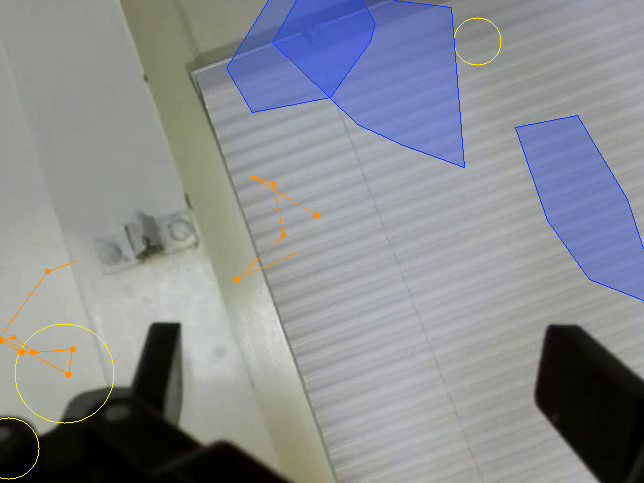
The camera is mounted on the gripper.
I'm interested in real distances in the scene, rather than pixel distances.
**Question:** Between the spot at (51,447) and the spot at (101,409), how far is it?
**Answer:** 0.011m

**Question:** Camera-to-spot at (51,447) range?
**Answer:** 0.107m

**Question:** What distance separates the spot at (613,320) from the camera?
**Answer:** 0.771m

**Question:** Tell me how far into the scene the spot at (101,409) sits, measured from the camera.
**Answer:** 0.109m

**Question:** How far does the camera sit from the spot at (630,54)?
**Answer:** 0.841m

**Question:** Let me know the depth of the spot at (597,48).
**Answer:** 0.837m

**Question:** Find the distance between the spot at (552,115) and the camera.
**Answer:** 0.812m

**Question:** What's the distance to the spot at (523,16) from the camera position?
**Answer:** 0.835m

